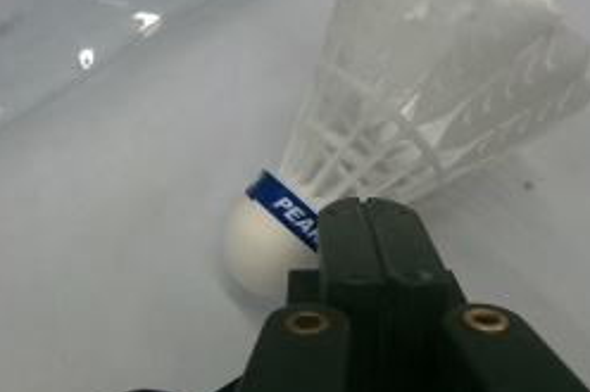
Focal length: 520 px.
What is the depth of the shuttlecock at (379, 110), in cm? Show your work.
Physical size ≈ 4.1 cm
Edges: (329, 28), (430, 191)
Apparent size = √((430 - 329)² + (191 - 28)²) = 192 px
Depth = focal length · physical size / apparent size = 520 · 4.1 / 192 = 11.1 cm
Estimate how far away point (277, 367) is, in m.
0.067
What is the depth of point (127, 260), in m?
0.131
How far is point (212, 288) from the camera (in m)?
0.127
